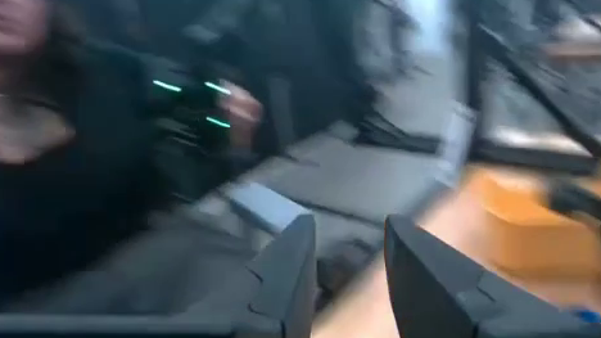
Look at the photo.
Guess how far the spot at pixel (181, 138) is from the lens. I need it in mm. About 697 millimetres
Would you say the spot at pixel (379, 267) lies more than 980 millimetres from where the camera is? No
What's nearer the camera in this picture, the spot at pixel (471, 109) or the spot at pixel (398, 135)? The spot at pixel (471, 109)
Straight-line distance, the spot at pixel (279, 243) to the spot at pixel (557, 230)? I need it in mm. About 449 millimetres
